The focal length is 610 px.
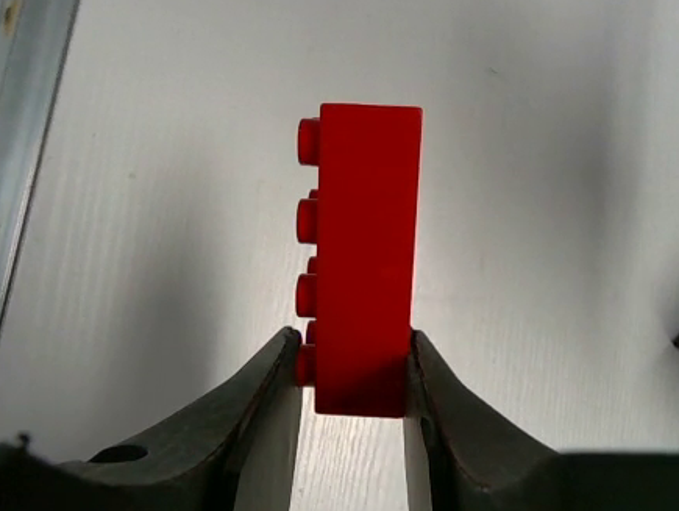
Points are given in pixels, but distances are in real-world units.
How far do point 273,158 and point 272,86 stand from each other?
0.035 metres

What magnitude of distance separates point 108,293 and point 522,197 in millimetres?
208

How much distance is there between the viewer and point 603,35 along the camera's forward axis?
0.348m

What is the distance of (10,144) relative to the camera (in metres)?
0.271

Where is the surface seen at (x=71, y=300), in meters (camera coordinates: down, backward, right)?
(0.019, -0.265, -0.113)

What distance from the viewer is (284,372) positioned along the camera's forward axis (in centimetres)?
12.0

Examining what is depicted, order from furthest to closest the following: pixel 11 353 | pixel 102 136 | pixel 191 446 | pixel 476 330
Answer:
pixel 476 330 → pixel 102 136 → pixel 11 353 → pixel 191 446

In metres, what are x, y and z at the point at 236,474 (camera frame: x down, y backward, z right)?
(0.028, -0.079, -0.013)

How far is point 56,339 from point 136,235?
0.055 m

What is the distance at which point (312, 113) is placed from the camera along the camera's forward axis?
301 mm

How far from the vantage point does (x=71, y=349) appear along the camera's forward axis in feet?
0.860

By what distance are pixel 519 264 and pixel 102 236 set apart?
0.662ft

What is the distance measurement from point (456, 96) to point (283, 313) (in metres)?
0.145

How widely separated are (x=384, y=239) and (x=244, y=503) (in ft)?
0.208

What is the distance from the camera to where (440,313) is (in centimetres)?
30.2

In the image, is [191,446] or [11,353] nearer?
[191,446]

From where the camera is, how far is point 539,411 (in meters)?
0.307

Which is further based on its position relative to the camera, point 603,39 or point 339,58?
point 603,39

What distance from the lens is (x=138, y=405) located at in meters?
0.265

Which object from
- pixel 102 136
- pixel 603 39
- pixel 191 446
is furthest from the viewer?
pixel 603 39

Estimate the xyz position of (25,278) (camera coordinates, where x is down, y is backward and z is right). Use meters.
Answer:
(0.010, -0.262, -0.130)

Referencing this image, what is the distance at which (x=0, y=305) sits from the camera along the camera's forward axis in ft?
0.851

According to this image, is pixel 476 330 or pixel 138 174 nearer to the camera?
pixel 138 174
